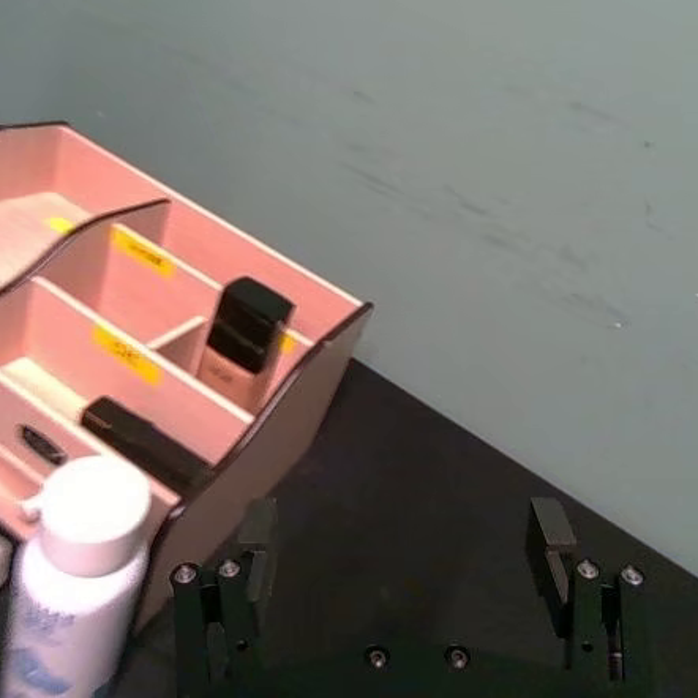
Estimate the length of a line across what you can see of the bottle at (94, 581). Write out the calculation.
Actual size ≈ 4.4 cm
Endpoints: (13, 572), (138, 586)
Apparent size = √((138 − 13)² + (586 − 572)²) = 126 px
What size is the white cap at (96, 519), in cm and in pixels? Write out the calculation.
Actual size ≈ 4.1 cm
Endpoints: (73, 460), (116, 568)
Apparent size = √((116 − 73)² + (568 − 460)²) = 116 px
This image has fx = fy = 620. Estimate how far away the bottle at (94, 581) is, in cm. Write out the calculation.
Distance = focal length × actual size ÷ apparent size = 620 × 4.4 ÷ 126 = 21.7 cm
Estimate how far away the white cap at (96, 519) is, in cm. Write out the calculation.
Distance = focal length × actual size ÷ apparent size = 620 × 4.1 ÷ 116 = 21.9 cm
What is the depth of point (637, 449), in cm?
52.7
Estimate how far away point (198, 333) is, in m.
0.395
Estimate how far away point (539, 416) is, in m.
0.556
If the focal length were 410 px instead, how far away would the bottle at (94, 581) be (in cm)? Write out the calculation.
Distance = focal length × actual size ÷ apparent size = 410 × 4.4 ÷ 126 = 14.3 cm
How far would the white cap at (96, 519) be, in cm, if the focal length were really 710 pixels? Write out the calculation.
Distance = focal length × actual size ÷ apparent size = 710 × 4.1 ÷ 116 = 25.1 cm
